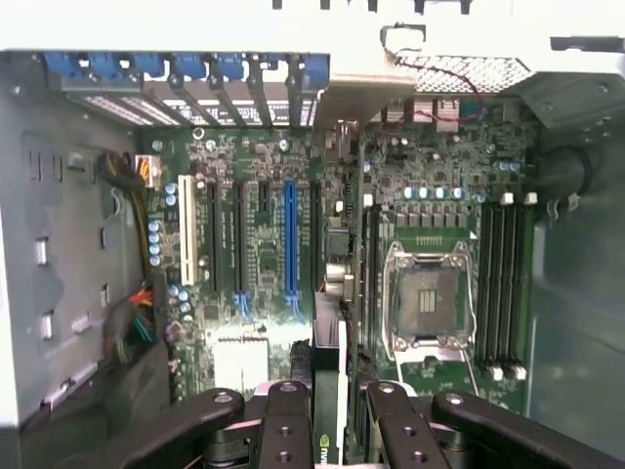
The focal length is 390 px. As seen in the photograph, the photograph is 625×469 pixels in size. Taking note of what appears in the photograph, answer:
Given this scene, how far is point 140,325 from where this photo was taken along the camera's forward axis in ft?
0.918

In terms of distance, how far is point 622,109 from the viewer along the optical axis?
0.210 m

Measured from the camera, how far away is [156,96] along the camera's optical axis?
21.4 centimetres

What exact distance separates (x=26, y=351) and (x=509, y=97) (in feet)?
1.105

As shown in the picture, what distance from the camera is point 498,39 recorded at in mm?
161

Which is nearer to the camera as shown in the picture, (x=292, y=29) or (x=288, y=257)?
(x=292, y=29)

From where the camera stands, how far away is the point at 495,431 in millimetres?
87

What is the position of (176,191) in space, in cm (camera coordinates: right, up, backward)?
(-10.7, 3.8, -30.4)

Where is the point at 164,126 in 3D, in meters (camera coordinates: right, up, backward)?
(-0.115, 0.088, -0.298)

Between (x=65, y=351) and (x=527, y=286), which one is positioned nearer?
(x=65, y=351)

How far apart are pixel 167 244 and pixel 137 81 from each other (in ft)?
0.480

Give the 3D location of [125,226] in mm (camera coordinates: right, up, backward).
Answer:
(-139, 10, -286)

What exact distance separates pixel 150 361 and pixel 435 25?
262mm

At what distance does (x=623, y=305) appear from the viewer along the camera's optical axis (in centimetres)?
23.5

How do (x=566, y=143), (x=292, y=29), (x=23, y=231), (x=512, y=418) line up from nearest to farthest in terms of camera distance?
1. (x=512, y=418)
2. (x=292, y=29)
3. (x=23, y=231)
4. (x=566, y=143)

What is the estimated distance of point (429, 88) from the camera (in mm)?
266

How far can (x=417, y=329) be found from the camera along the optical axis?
0.326 m

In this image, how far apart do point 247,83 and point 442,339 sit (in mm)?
256

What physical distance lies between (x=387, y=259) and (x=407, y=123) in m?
0.109

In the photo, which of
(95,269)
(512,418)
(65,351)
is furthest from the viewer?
(95,269)

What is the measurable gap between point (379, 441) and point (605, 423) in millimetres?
255

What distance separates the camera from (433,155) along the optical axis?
30.7 cm

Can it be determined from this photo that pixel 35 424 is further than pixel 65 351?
No
